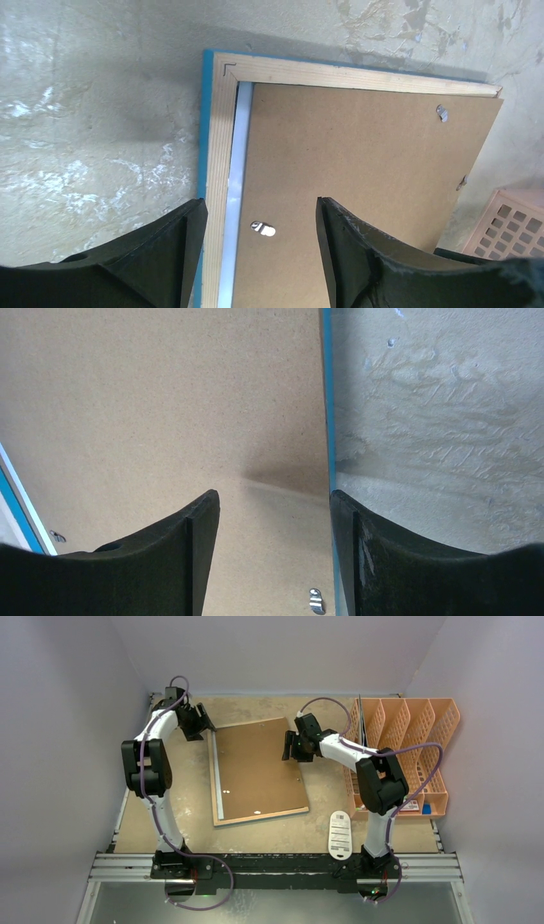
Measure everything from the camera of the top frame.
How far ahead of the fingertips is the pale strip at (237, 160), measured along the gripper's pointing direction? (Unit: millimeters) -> 46 millimeters
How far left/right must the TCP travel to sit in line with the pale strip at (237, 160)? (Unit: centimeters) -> left: 1.9 centimeters
